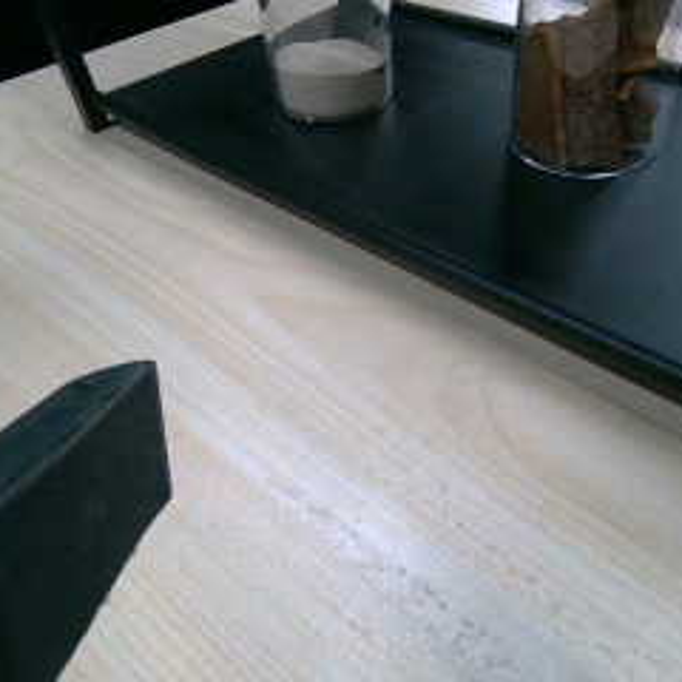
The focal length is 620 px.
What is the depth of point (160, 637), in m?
0.140
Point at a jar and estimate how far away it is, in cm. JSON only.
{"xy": [601, 46], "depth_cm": 21.5}
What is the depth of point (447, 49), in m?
0.350
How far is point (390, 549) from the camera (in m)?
0.153
